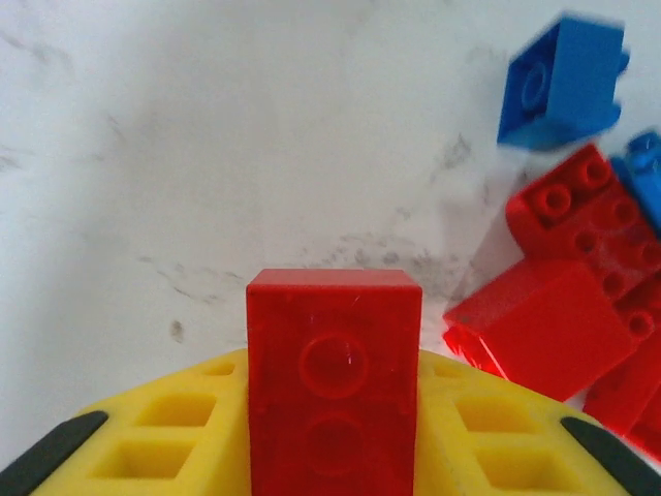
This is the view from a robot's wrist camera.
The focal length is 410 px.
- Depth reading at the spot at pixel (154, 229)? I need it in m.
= 0.139
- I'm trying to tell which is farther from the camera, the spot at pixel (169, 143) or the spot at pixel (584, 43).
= spot at pixel (169, 143)
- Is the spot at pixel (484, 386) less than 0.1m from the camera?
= Yep.
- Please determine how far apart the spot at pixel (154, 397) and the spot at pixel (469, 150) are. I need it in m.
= 0.127
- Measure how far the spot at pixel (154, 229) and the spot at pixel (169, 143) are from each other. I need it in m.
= 0.031
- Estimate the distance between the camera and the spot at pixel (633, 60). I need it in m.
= 0.150
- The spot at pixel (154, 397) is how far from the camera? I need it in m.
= 0.070
